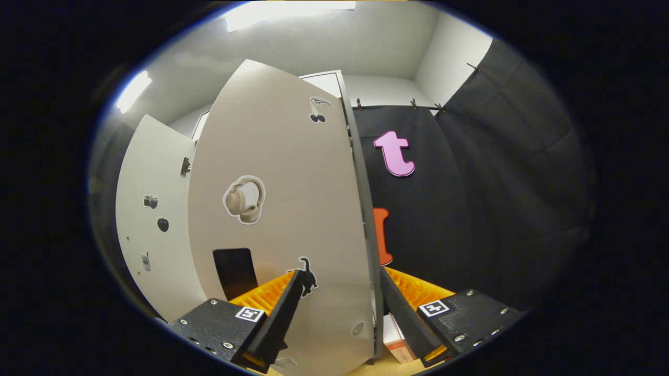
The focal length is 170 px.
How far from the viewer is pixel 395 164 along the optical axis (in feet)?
2.53

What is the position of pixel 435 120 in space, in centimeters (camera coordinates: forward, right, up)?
(86.7, 66.6, 54.0)

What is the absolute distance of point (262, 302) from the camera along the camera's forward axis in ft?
0.27

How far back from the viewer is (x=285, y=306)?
0.09 meters

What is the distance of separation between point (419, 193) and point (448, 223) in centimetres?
22.8

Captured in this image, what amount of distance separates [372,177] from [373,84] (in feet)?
5.52

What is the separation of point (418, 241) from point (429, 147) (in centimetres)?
57.3

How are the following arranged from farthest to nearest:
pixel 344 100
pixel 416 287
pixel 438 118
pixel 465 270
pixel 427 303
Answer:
pixel 438 118, pixel 465 270, pixel 344 100, pixel 416 287, pixel 427 303

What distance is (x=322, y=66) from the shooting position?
1.52 metres

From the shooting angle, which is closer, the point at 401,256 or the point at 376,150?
the point at 401,256

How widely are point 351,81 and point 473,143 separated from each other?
1753mm

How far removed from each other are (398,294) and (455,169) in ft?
3.01

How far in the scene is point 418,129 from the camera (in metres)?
0.85

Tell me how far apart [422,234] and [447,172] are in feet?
1.31

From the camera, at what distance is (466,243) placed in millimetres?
612

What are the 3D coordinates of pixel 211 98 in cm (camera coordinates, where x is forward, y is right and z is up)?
(155.6, -183.3, 157.2)

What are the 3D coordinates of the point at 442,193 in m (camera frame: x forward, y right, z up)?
(0.711, 0.538, -0.008)

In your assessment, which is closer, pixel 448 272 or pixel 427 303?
pixel 427 303

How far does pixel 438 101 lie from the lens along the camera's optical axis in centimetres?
129.4

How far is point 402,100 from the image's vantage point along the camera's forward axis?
4.964ft

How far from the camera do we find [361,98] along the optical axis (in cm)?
154.7

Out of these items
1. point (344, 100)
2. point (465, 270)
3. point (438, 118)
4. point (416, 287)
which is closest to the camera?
point (416, 287)

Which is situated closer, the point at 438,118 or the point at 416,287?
the point at 416,287
